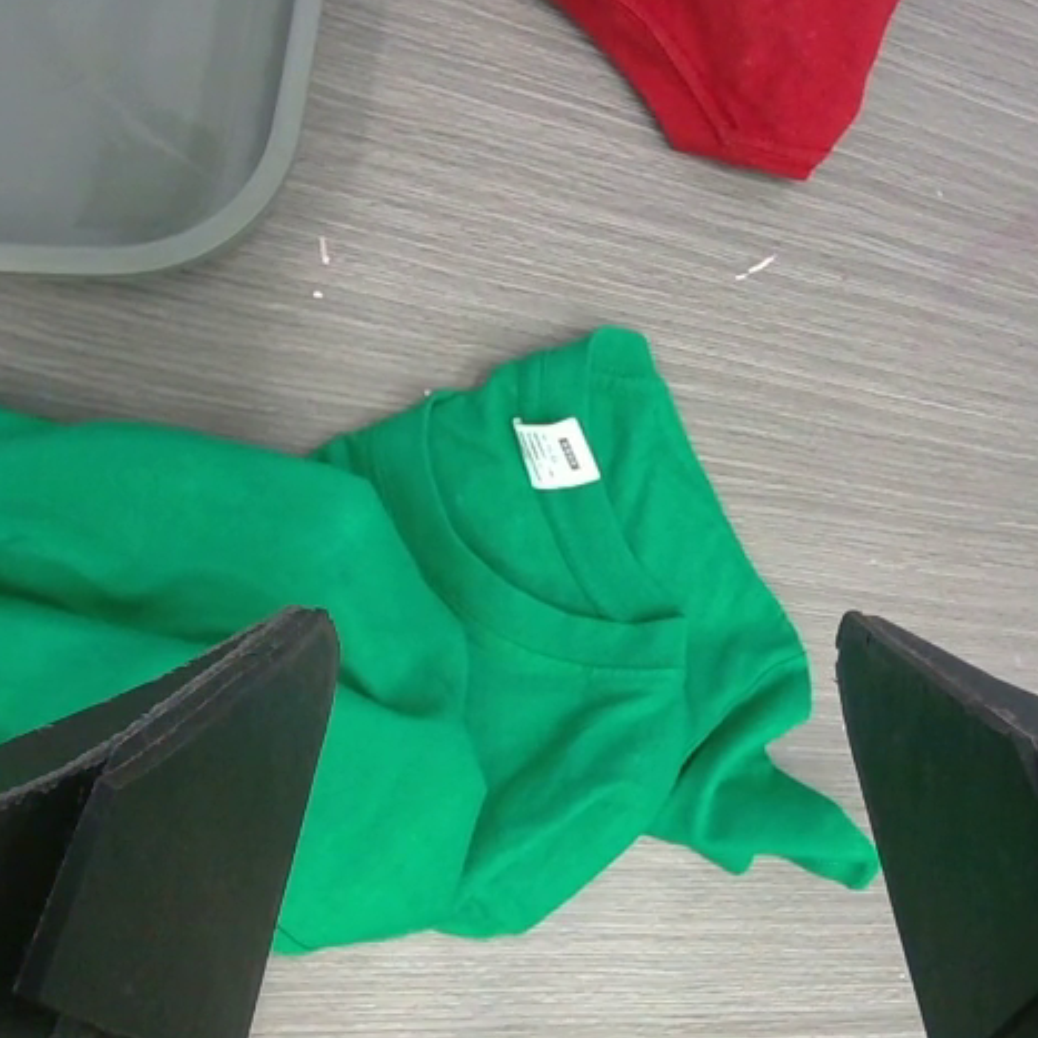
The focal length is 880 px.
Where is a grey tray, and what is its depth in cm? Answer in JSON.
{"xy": [92, 127], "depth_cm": 31.1}
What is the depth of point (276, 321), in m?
0.332
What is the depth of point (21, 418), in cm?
26.5
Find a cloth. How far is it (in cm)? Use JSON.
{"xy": [574, 665], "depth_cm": 34.9}
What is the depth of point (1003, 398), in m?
0.437
